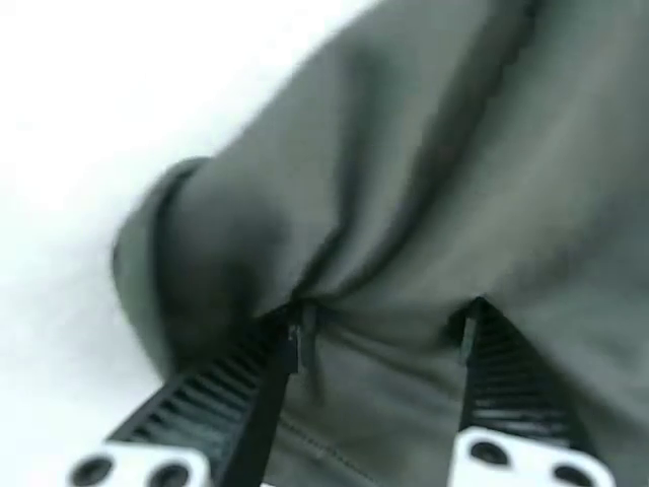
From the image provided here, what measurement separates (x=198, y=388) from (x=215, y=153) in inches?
1.92

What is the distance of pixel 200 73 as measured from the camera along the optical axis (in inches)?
3.53

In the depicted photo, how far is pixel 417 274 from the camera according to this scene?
117 millimetres

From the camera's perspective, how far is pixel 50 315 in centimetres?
11.4

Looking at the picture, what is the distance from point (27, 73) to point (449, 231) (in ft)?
0.316

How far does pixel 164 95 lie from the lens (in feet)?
0.299

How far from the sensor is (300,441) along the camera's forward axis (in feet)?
0.461

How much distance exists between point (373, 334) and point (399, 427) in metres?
0.035

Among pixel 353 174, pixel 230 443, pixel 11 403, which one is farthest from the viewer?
pixel 11 403

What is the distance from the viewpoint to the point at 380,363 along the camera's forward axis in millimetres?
130

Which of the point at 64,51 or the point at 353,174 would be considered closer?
the point at 64,51

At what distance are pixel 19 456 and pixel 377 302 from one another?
11.8 cm

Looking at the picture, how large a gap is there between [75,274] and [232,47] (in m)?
0.064

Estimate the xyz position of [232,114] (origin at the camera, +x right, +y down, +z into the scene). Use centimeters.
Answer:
(-1.9, -2.6, 9.4)

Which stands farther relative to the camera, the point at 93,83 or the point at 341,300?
the point at 341,300

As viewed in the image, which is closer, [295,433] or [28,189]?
[28,189]

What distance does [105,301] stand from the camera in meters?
0.113

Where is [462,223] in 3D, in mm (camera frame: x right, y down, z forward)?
(34, -5, 113)

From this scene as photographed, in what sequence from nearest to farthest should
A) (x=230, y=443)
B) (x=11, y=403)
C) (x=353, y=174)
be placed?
(x=230, y=443)
(x=353, y=174)
(x=11, y=403)

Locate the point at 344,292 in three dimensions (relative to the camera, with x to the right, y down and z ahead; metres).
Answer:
(0.005, 0.013, 0.119)

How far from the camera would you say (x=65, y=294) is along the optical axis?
0.365ft

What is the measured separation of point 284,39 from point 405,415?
0.355 feet

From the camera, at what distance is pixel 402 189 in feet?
0.345
